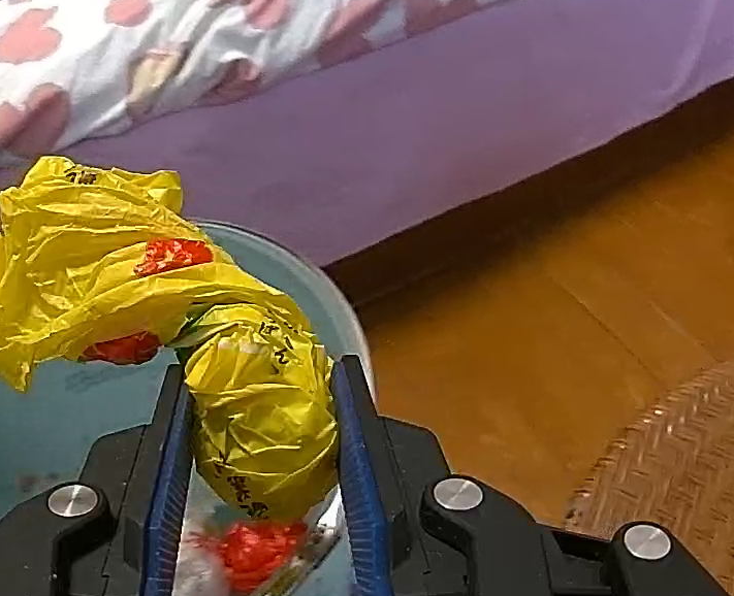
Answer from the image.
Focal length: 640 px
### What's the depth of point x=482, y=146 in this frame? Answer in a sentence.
Its depth is about 94.5 cm.

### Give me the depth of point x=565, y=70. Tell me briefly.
About 93.5 cm from the camera.

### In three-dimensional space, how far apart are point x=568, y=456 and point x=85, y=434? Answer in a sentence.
I'd say 65.5 cm.

